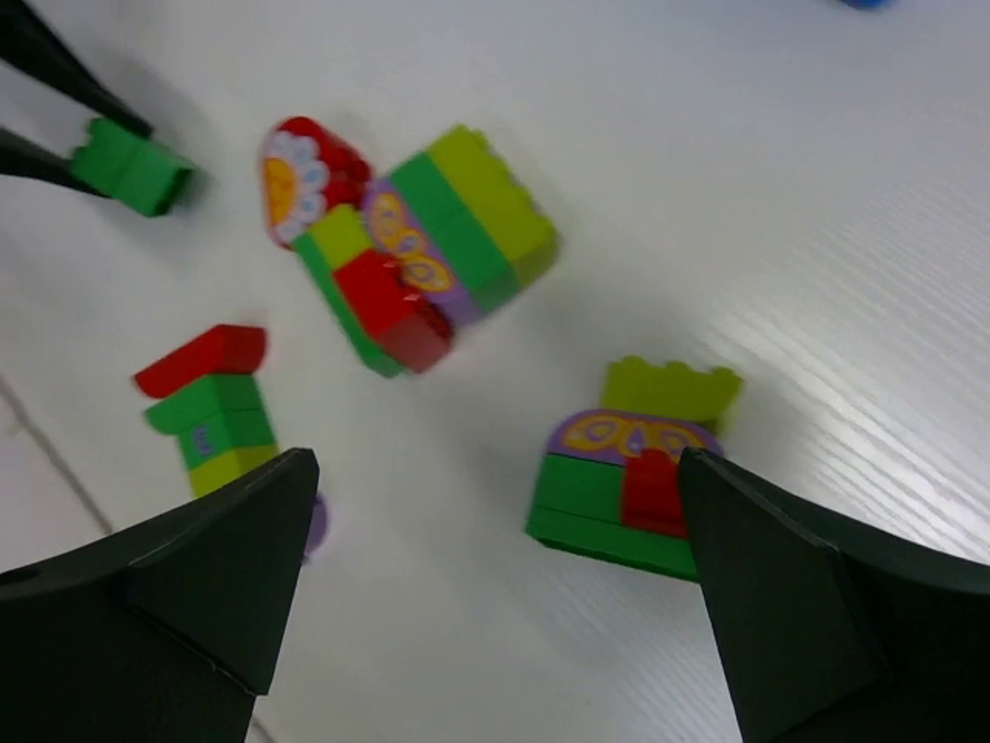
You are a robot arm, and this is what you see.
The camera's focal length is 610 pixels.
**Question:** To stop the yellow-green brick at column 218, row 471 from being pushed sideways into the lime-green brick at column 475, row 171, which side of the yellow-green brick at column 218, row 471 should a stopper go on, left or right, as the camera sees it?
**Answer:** right

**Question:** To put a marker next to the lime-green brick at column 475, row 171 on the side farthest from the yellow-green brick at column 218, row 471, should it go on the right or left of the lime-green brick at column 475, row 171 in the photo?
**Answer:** right

